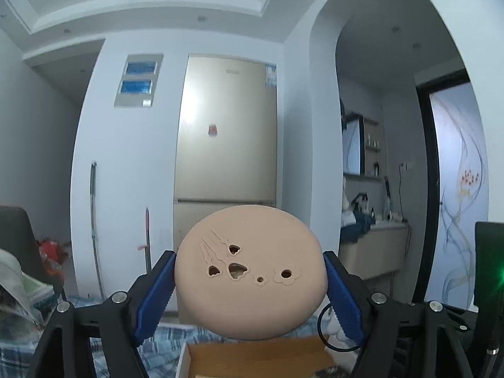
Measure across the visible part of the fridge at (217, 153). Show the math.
Actual size ≈ 51.7 cm
Edges: (176, 152), (276, 156)
Size in the image = √((276 - 176)² + (156 - 152)²) = 100 px
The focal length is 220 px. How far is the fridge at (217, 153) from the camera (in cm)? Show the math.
Distance from the camera = focal length · actual size / size in the image = 220 · 51.7 / 100 = 113.7 cm
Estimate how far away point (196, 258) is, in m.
0.10
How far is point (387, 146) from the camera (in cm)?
197.1
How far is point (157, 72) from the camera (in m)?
1.44
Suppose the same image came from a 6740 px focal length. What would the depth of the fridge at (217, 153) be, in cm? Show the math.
Distance from the camera = focal length · actual size / size in the image = 6740 · 51.7 / 100 = 3484.6 cm
